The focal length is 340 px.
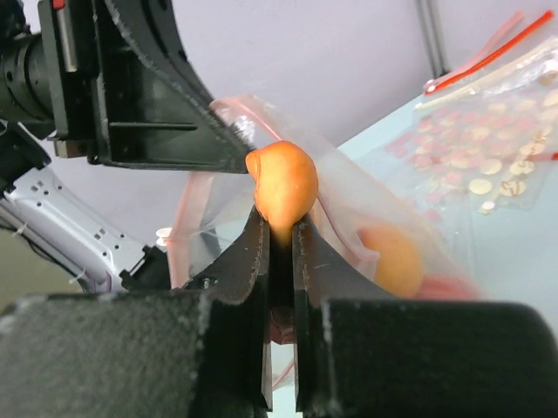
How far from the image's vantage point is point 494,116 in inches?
23.14

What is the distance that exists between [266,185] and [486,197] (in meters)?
0.457

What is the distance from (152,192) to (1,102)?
1.920 ft

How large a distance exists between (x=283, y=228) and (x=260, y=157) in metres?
0.029

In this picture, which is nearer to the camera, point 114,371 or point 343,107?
point 114,371

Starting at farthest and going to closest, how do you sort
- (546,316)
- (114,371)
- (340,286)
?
(546,316)
(340,286)
(114,371)

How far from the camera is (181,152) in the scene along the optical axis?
185 mm

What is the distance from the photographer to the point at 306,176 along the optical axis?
4.75 inches

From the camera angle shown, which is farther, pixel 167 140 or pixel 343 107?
pixel 343 107

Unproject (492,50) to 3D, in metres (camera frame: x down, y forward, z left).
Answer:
(-0.319, 0.672, -0.417)

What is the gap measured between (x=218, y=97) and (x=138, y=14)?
0.567 metres

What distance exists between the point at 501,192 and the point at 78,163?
77.5 centimetres

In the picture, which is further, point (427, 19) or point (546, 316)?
point (427, 19)

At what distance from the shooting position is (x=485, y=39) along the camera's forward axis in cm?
68.8

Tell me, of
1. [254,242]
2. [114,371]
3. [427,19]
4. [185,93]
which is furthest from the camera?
[427,19]

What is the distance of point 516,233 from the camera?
1.357 ft

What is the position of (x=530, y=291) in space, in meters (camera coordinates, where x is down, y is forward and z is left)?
(0.085, 0.357, -0.262)

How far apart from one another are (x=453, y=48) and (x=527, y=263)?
0.602 meters

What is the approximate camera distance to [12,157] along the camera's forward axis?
0.459 metres

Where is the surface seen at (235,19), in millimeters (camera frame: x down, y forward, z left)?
(-385, 679, 95)

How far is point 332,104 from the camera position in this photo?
822 mm

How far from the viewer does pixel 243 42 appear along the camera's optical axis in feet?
2.304

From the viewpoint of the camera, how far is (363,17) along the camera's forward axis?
75.3cm
